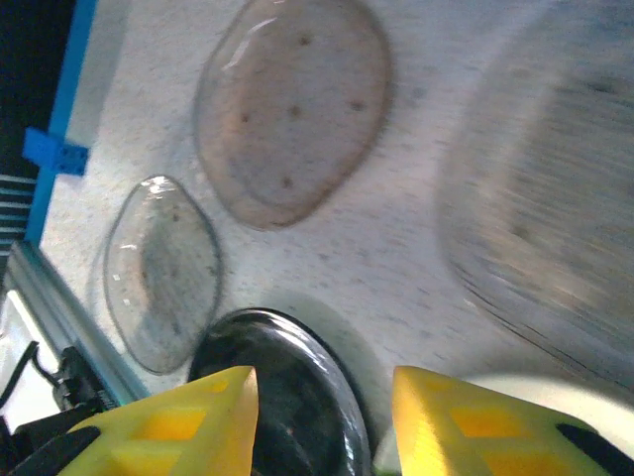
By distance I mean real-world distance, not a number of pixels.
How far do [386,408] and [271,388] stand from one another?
0.251ft

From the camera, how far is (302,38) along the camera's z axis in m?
0.244

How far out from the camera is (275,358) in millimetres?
239

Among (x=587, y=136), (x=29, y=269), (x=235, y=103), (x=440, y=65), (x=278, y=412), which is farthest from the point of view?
(x=29, y=269)

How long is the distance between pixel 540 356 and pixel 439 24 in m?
0.167

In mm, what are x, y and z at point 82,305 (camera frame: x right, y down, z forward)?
(-253, 69, 413)

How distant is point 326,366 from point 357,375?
0.061 feet

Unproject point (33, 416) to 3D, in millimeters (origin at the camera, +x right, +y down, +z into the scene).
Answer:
(-362, 221, 488)

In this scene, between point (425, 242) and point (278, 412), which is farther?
point (278, 412)

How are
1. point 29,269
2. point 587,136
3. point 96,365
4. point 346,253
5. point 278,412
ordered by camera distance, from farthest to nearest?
point 29,269 → point 96,365 → point 278,412 → point 346,253 → point 587,136

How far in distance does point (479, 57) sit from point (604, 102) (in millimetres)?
58

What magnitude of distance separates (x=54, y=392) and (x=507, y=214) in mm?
486

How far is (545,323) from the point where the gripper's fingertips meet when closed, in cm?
12.2

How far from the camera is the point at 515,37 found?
0.575 ft

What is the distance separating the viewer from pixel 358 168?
221mm

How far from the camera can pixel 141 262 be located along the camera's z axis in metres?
0.347

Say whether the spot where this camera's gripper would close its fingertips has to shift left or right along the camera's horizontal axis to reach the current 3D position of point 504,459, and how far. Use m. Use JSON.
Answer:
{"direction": "right", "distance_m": 0.027}

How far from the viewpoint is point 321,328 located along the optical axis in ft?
0.767

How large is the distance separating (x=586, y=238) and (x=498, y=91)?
76 millimetres

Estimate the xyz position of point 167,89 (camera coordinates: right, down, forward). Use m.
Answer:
(-0.128, -0.130, 0.328)

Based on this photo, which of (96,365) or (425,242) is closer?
(425,242)

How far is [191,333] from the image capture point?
0.992 ft

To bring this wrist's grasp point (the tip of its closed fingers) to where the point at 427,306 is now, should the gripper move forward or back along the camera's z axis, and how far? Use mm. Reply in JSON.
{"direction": "forward", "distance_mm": 104}

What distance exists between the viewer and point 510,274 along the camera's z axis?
0.175 metres

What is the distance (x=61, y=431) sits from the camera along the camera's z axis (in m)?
0.330

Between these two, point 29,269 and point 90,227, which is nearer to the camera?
point 90,227

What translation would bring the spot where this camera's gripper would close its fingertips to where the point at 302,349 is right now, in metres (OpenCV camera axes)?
(-0.011, 0.028, 0.131)
